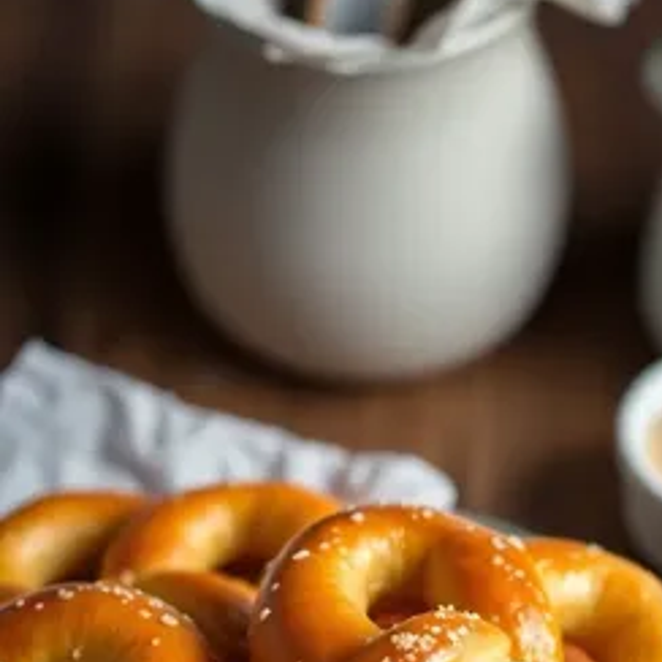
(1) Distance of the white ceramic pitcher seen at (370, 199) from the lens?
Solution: That's 951 mm.
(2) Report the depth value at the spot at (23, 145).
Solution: 1087 mm.
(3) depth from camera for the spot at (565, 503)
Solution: That's 966 mm.
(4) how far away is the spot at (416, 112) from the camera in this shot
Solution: It's roughly 939 mm from the lens.
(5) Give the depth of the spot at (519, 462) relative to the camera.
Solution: Somewhere near 977 mm.
